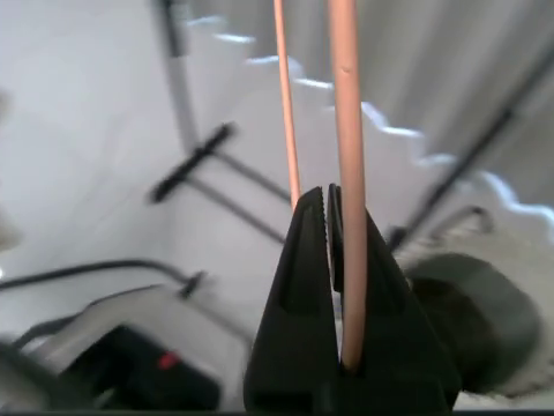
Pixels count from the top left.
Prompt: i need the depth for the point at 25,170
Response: Estimated at 1.259 m.

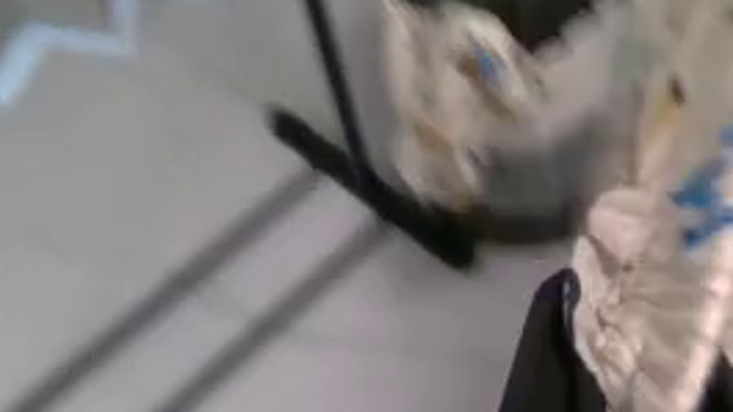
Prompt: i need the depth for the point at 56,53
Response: Estimated at 1.592 m.

